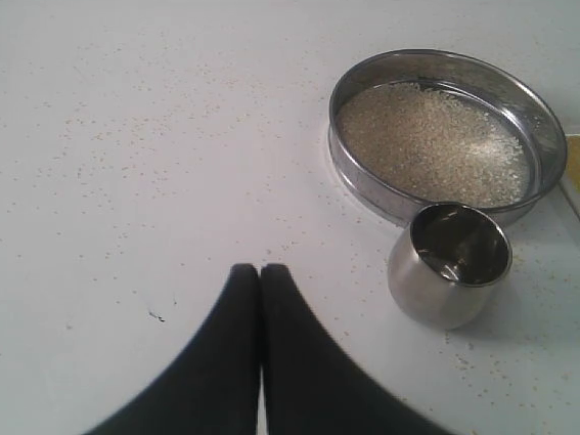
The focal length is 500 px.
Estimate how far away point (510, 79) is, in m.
0.512
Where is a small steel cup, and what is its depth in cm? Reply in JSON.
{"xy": [451, 256], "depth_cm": 38.9}
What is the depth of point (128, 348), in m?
0.359
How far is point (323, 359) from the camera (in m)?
0.077
